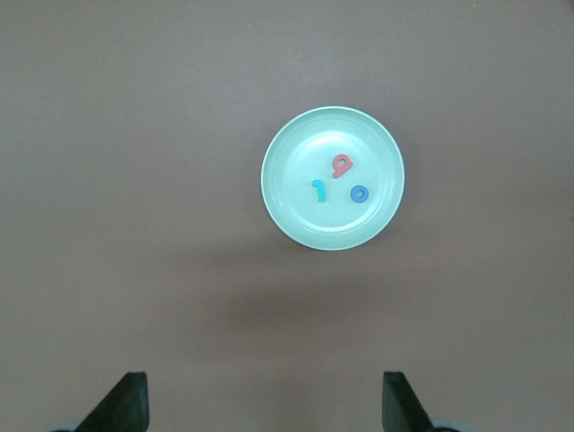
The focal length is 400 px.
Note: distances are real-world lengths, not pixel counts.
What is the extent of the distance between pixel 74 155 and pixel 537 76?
0.659 metres

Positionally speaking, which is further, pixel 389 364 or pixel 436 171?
pixel 389 364

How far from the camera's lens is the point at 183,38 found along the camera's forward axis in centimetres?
54.5

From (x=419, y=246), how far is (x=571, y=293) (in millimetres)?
252

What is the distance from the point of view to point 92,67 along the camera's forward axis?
0.552m

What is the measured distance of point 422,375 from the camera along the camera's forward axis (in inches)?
24.42

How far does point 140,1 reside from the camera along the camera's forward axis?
53.8 cm

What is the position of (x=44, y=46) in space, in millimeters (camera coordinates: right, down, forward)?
(-329, -229, 548)

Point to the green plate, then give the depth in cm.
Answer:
(289, 210), 56.8 cm

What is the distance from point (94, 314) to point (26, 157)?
24.9cm

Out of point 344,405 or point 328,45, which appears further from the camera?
point 344,405

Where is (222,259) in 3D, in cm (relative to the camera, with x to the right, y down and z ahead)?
(-9.6, 6.5, 59.4)

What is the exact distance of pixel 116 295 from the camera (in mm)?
604

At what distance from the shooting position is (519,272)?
0.593m

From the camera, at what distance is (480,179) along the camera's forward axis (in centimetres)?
57.2

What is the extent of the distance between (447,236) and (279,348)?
1.006 ft

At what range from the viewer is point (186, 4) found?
1.766 feet
